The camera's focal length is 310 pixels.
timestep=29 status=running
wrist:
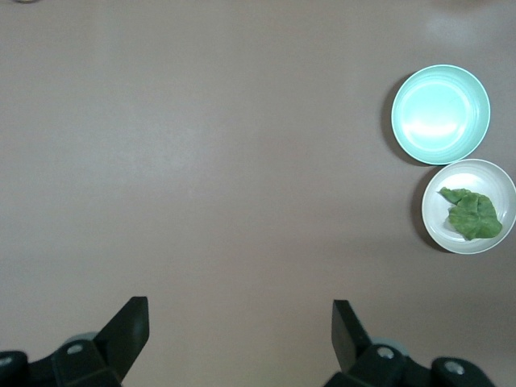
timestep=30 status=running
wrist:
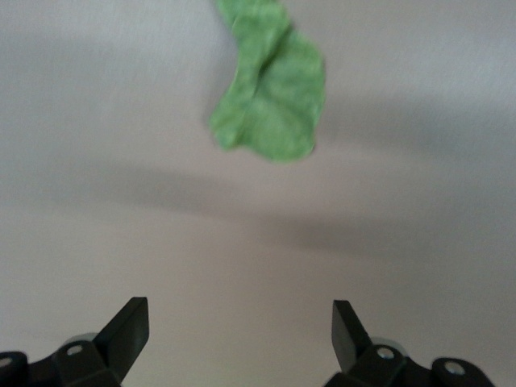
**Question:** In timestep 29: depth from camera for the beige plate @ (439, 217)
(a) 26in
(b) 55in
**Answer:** a

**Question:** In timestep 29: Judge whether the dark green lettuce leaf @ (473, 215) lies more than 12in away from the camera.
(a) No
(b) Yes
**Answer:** b

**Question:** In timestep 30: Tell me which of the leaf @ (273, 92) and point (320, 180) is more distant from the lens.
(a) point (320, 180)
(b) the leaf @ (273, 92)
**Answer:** a

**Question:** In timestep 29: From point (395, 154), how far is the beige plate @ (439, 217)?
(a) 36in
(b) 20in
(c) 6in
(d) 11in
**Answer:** c

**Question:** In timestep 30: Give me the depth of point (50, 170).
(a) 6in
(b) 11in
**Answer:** b

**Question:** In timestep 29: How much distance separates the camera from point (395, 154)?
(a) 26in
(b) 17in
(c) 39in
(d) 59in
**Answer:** a

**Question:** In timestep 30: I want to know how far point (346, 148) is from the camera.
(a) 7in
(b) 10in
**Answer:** b

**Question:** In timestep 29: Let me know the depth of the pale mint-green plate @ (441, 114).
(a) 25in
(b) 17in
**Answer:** a

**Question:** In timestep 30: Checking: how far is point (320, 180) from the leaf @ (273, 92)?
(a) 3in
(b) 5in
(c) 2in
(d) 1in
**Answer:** a

